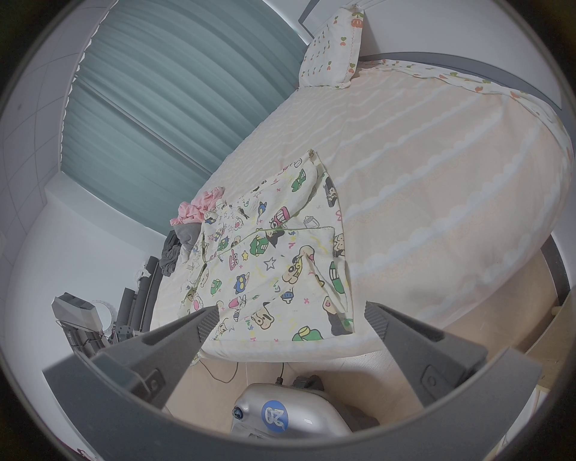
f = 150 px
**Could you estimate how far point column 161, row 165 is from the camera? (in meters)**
1.472 meters.

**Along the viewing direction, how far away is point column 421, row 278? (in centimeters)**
12.0 centimeters.

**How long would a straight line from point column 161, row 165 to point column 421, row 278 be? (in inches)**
90.4 inches.

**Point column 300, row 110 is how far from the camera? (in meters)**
0.586 meters.

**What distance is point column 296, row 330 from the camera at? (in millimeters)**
180 millimeters.

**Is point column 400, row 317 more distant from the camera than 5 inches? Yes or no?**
No.

